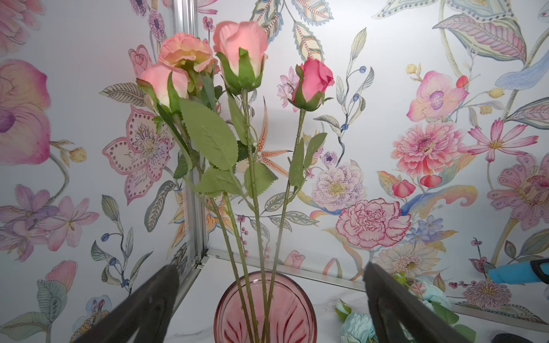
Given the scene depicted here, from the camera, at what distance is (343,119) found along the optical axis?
0.40m

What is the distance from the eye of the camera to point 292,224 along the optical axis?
499mm

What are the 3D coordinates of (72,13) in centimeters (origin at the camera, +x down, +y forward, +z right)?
(-16.8, 22.4, -23.4)

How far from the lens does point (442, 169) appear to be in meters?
0.39

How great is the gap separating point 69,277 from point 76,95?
9.15 inches

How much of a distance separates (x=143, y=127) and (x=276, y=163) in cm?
27.2

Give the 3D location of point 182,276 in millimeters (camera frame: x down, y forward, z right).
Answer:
(273, 512, -239)

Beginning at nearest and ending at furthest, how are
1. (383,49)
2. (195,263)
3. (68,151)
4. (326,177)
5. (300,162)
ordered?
(300,162) < (68,151) < (383,49) < (326,177) < (195,263)

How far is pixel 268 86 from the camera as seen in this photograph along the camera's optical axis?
0.41m

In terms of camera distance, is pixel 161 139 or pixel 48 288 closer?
pixel 48 288

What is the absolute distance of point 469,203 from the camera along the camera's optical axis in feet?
1.31

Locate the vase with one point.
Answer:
(289, 309)

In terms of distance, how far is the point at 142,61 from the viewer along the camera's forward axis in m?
0.32

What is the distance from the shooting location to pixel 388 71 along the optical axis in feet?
1.19

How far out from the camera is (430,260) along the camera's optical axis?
0.45m

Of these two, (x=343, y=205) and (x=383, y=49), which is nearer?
(x=383, y=49)

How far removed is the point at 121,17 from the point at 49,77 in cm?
13.0

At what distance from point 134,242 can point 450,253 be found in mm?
672
